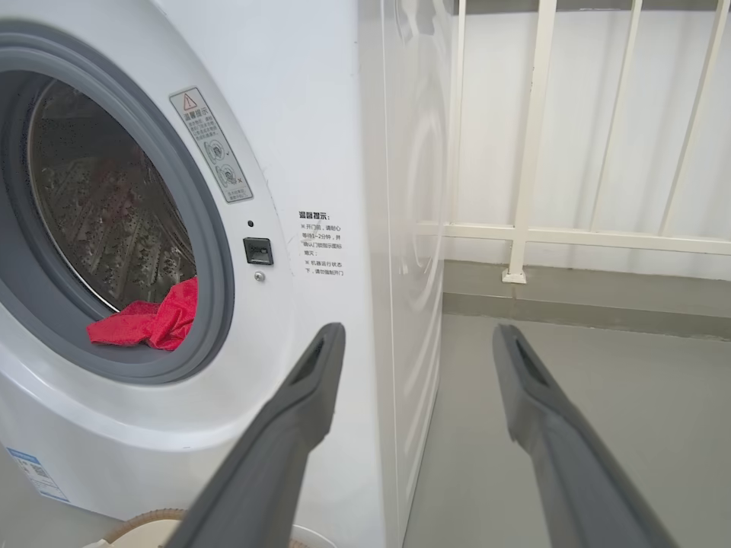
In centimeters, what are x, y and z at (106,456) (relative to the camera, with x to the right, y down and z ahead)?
(-32.8, 23.1, 48.4)

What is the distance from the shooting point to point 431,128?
0.459m

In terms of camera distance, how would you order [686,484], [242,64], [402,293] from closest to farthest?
[242,64]
[402,293]
[686,484]

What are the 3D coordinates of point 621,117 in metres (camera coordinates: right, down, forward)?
(0.734, -0.454, 1.030)

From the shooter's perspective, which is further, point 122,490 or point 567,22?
point 567,22

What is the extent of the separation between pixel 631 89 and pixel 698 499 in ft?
3.395

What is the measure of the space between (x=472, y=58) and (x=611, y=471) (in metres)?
1.283

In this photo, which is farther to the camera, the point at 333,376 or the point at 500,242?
the point at 500,242

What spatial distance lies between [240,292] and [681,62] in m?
1.280

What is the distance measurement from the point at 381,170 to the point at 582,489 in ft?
0.802

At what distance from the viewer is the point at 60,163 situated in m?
0.586

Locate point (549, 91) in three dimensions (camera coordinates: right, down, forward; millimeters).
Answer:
(538, -538, 1086)

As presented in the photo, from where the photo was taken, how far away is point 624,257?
1.173 meters

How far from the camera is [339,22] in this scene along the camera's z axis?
0.712ft

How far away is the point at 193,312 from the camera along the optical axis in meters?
0.448

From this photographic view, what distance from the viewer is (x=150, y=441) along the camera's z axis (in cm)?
44.7

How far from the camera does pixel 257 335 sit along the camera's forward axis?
1.144ft

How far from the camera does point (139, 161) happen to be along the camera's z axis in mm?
739

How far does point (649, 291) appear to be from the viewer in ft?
3.498

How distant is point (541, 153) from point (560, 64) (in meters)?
0.242

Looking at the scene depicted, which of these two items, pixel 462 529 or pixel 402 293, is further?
pixel 462 529

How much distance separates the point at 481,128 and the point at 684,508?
1.060m

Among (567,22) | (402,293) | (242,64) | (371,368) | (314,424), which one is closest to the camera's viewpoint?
(314,424)
